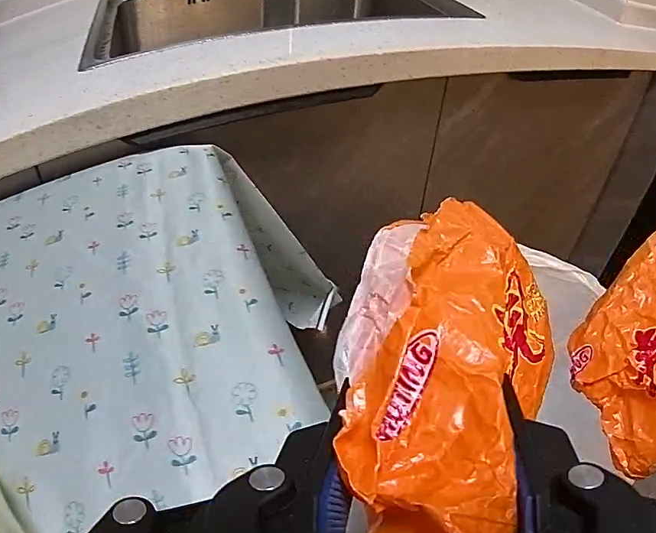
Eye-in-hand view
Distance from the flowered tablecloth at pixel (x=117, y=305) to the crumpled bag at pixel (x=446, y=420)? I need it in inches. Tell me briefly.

That's roughly 12.0 in.

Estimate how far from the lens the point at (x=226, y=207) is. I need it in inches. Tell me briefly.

The point at (x=226, y=207) sits about 15.7 in away.

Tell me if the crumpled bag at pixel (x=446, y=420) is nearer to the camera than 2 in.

No

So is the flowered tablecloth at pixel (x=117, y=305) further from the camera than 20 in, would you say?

No

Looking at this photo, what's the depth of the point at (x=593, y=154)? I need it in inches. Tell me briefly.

Its depth is about 32.2 in.

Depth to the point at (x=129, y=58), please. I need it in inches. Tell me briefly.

Somewhere near 18.9 in.

